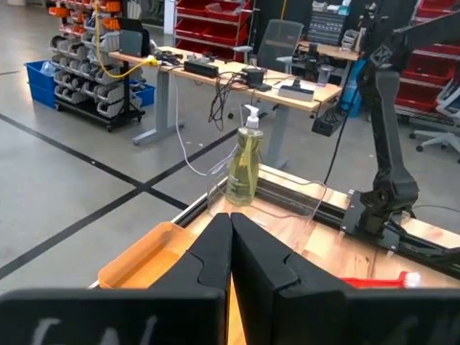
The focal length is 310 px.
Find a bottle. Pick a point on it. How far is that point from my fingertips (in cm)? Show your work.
Where the fingertips would meet: pixel (232, 229), depth ~ 11.0 cm
Bottle: pixel (242, 177), depth ~ 74.9 cm
Forward = object depth - fingertip depth = 74.9 - 11.0 = 63.9 cm
Right of the fingertips ~ 8.4 cm
Down from the fingertips ~ -1.3 cm
Distance = sqrt(forward**2 + right**2 + down**2) = sqrt(63.9**2 + 8.4**2 + (-1.3)**2) = 64.5 cm
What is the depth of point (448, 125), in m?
3.61
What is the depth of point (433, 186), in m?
2.79
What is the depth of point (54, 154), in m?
2.62
